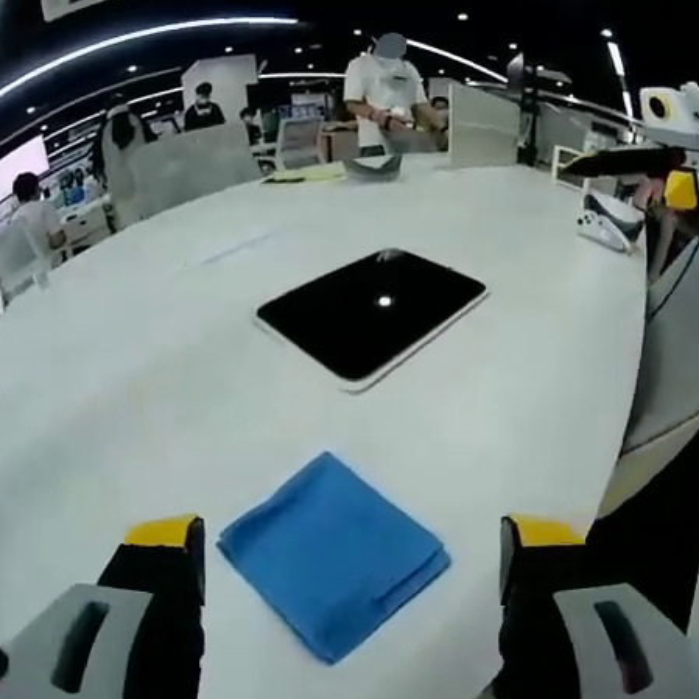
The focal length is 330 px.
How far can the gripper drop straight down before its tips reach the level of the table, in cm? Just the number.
7.1
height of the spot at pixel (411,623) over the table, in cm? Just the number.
0.0
